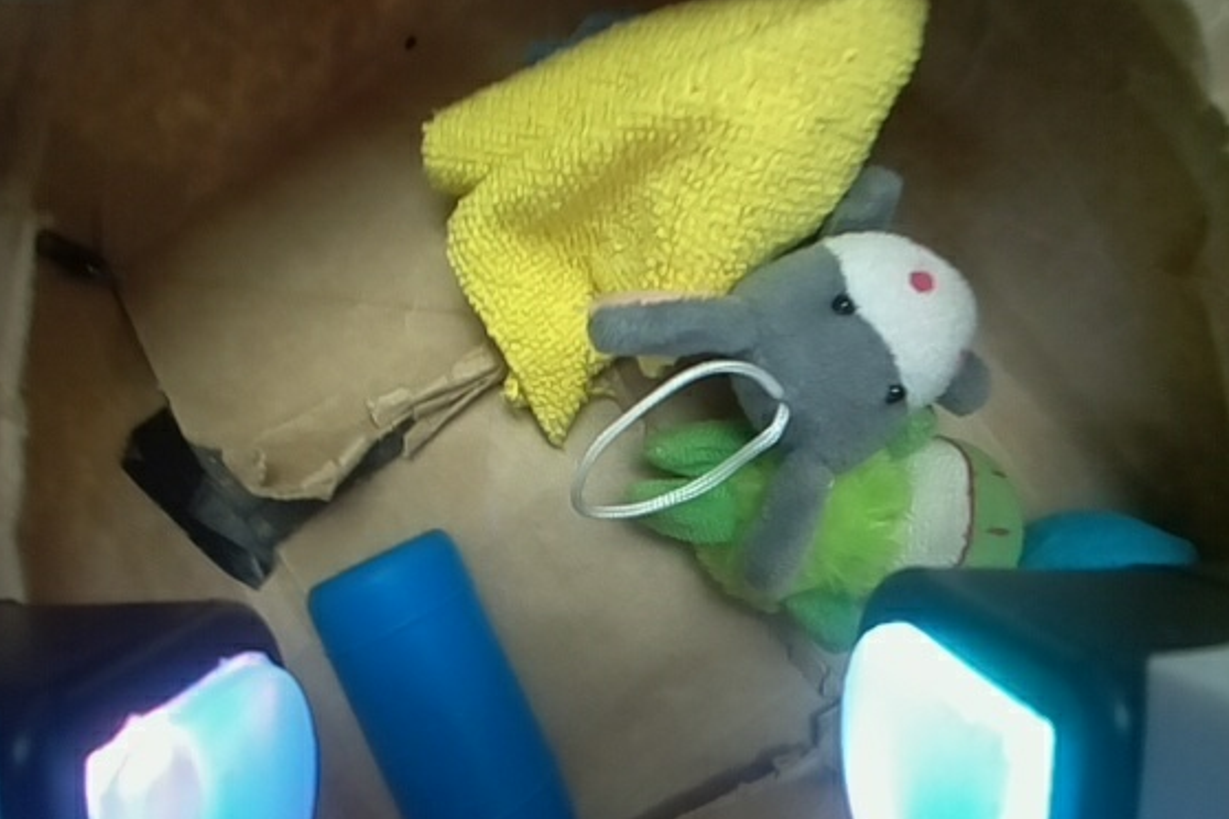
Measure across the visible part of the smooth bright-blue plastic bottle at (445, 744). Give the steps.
Physical size ≈ 3.2 cm
Opposite edges: (381, 774), (529, 706)
Size in pixels = √((529 - 381)² + (774 - 706)²) = 163 px
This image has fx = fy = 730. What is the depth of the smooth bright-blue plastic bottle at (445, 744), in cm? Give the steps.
Distance = focal length · physical size / size in pixels = 730 · 3.2 / 163 = 14.3 cm
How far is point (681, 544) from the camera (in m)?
0.17
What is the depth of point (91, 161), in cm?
16.6
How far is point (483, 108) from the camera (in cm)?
14.3
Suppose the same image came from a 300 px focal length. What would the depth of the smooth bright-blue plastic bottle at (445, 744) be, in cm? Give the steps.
Distance = focal length · physical size / size in pixels = 300 · 3.2 / 163 = 5.9 cm
